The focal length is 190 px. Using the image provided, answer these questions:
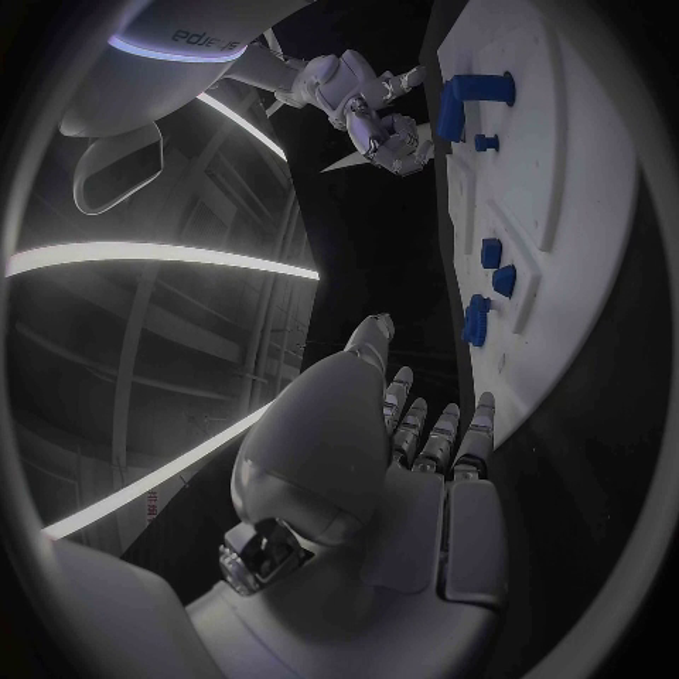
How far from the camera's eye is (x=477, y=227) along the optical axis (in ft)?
0.606

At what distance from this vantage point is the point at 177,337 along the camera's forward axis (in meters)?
1.467

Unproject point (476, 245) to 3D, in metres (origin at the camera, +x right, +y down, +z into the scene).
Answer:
(0.171, -0.097, 0.198)

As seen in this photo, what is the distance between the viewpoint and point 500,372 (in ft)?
0.460

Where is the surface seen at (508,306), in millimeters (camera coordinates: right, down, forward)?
(127, -21, 113)

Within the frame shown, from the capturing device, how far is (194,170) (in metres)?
1.395

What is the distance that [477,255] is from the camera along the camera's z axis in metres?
0.196

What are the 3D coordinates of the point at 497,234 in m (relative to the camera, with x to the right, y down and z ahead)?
(0.130, -0.071, 0.120)

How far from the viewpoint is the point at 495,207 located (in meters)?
0.122

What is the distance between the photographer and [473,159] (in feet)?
0.507

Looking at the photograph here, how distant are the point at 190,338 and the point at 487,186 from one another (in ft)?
7.231

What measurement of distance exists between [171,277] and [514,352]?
239.9 cm

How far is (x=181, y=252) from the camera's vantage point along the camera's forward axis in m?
1.005

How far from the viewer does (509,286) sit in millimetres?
104
